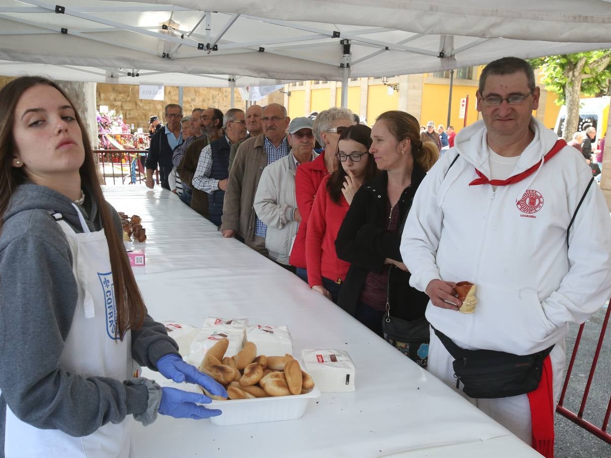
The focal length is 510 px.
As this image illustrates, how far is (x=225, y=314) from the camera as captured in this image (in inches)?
84.7

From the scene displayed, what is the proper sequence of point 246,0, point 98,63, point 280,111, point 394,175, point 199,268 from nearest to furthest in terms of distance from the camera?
1. point 246,0
2. point 394,175
3. point 199,268
4. point 280,111
5. point 98,63

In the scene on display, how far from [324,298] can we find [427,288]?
778mm

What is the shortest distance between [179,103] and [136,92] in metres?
16.8

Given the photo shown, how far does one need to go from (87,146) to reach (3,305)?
0.43 metres

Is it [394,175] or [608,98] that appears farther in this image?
[608,98]

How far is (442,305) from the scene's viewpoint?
160 cm

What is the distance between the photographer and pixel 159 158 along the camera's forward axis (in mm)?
6453

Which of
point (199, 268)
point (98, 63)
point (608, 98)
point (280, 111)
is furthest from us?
point (608, 98)

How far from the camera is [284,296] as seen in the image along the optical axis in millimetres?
2424

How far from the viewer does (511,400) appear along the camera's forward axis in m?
1.68

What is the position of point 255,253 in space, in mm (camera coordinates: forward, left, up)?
(3315, 329, -158)

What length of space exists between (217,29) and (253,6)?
3566 millimetres

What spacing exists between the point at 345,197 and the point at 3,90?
5.66 feet

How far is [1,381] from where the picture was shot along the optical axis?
826mm

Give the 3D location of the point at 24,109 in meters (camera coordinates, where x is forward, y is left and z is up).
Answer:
(0.96, 0.54, 0.23)

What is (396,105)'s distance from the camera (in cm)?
2505

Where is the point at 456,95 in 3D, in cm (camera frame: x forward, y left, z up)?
(2569, -758, 671)

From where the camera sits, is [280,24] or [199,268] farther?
[280,24]

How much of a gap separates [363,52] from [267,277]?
3.10 m

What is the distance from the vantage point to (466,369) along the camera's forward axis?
5.36 feet

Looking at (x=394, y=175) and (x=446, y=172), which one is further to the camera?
(x=394, y=175)

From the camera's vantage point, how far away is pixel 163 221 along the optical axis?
4.34 m
